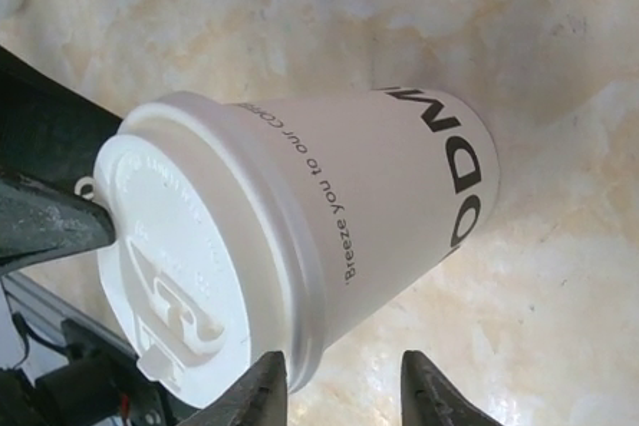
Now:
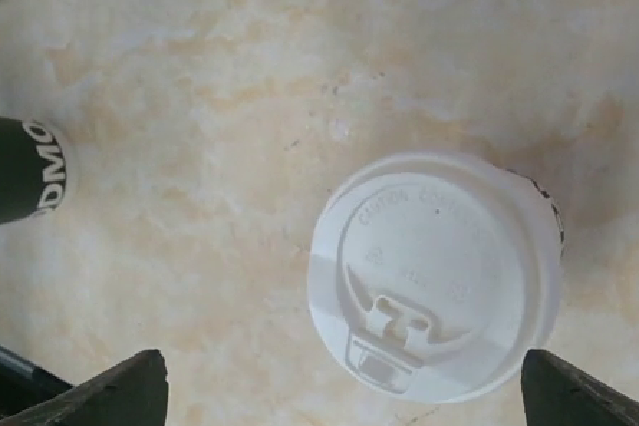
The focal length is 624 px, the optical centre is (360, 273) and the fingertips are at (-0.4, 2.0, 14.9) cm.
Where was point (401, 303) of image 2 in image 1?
[172, 290]
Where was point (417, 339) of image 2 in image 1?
[190, 332]
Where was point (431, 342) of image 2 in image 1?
[200, 338]
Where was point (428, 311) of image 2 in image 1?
[191, 302]
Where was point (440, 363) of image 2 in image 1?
[208, 364]
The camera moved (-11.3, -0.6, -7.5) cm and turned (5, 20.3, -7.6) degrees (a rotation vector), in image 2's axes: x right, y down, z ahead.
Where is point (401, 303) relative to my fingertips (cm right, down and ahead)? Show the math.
Same point in image 1: (172, 290)
Lens distortion: small
With the camera's turn undone = (172, 290) rotated by (-5, -20.3, 7.6) degrees = (-117, 307)
Parallax in x = -117 - 401 = -518 px
Pixels from centre = -117 - 360 = -477 px
Depth = (focal length × move right - pixels from centre × move ahead) / parallax = (624 × (-11.3) - (-477) × (-7.5)) / (-518) = (-7051.2 - 3577.5) / (-518) = -10628.7 / (-518) = 20.5 cm
Right of the camera = (x - centre x) × depth / focal length = (401 - 360) × 20.5 / 624 = 1.3 cm
Down from the camera = (y - centre y) × depth / focal length = (303 - 273) × 20.5 / 624 = 1.0 cm
Offset = (right, down, depth) - fingertips = (1.3, 1.0, 20.5) - (-0.4, 2.0, 14.9) = (1.7, -1.0, 5.6) cm
Between the fingers? no
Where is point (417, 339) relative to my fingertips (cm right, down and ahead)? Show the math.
Same point in image 1: (190, 332)
Lens distortion: small
With the camera's turn undone = (190, 332) rotated by (-5, -20.3, 7.6) degrees = (-102, 360)
Parallax in x = -102 - 417 = -519 px
Pixels from centre = -102 - 360 = -462 px
Depth = (focal length × move right - pixels from centre × move ahead) / parallax = (624 × (-11.3) - (-462) × (-7.5)) / (-519) = (-7051.2 - 3465) / (-519) = -10516.2 / (-519) = 20.3 cm
Right of the camera = (x - centre x) × depth / focal length = (417 - 360) × 20.3 / 624 = 1.9 cm
Down from the camera = (y - centre y) × depth / focal length = (339 - 273) × 20.3 / 624 = 2.1 cm
Offset = (right, down, depth) - fingertips = (1.9, 2.1, 20.3) - (-0.4, 2.0, 14.9) = (2.3, 0.1, 5.4) cm
Between the fingers? no
